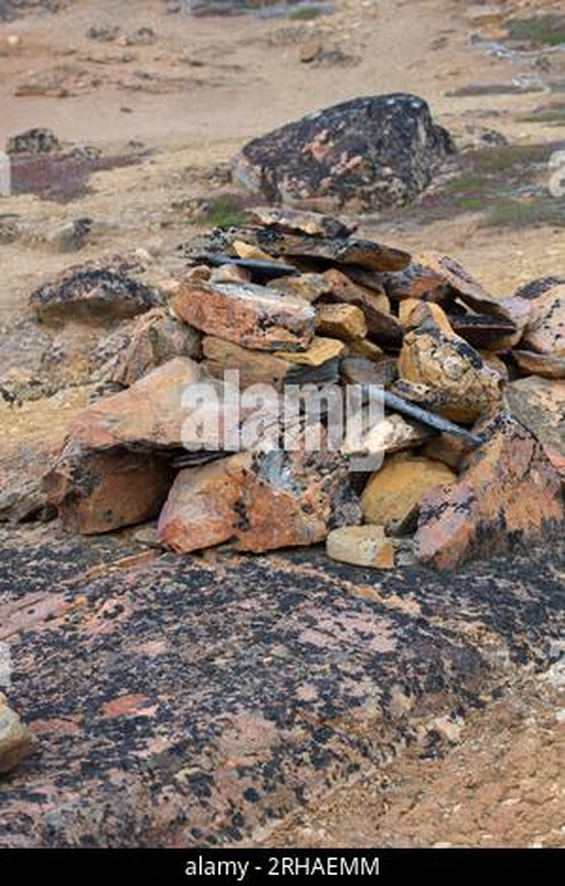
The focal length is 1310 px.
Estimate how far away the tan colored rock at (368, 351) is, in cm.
777.0
